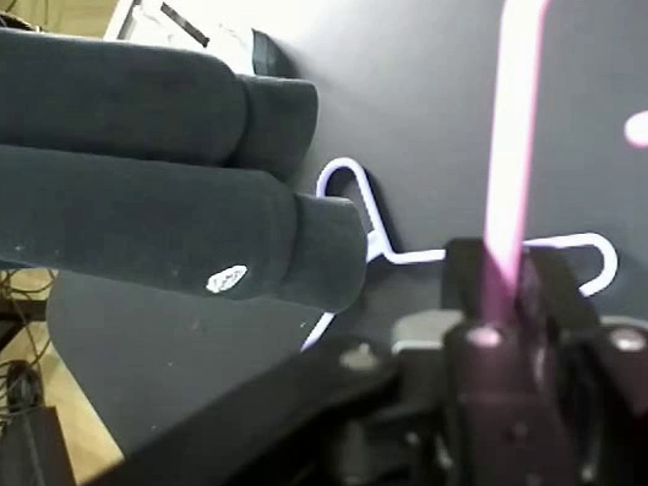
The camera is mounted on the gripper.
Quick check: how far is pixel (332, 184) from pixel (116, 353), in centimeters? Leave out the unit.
33.9
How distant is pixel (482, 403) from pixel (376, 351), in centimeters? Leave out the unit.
2.2
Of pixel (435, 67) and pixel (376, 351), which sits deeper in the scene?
pixel (435, 67)
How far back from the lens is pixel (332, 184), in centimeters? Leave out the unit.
76.4
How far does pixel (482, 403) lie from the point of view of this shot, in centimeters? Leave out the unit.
10.5
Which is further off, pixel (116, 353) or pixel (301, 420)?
pixel (116, 353)
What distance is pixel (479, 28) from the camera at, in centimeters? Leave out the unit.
67.9
